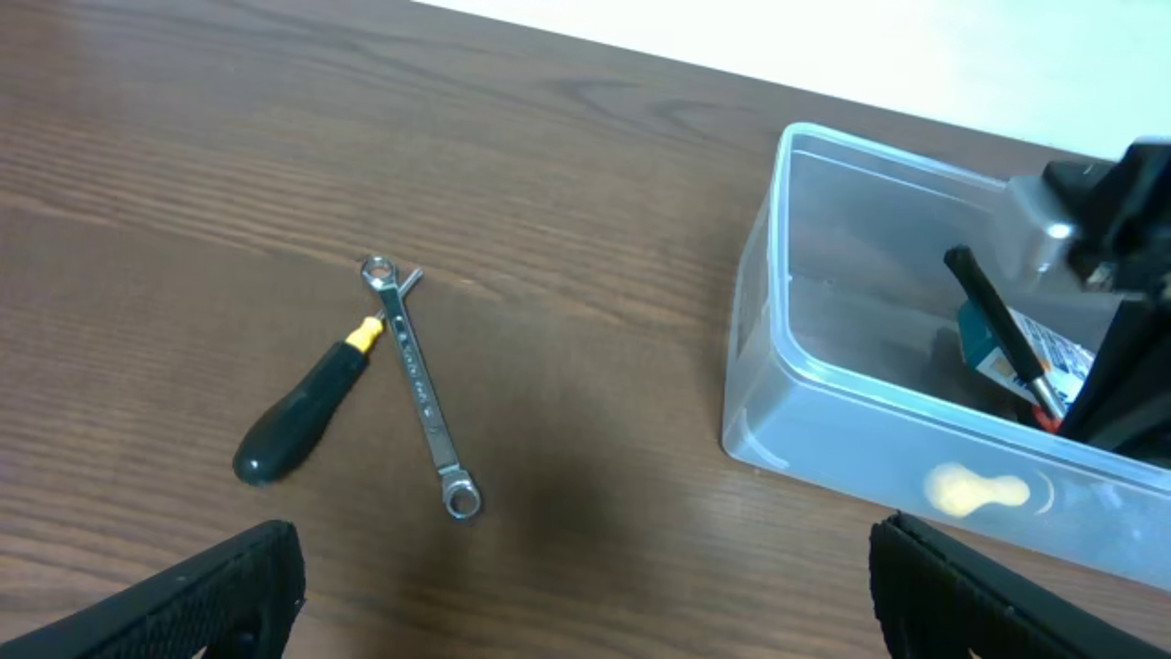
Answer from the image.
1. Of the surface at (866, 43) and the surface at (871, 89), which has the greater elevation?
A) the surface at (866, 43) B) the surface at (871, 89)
A)
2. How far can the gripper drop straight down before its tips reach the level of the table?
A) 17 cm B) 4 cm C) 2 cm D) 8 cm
A)
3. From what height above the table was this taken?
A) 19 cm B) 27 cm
B)
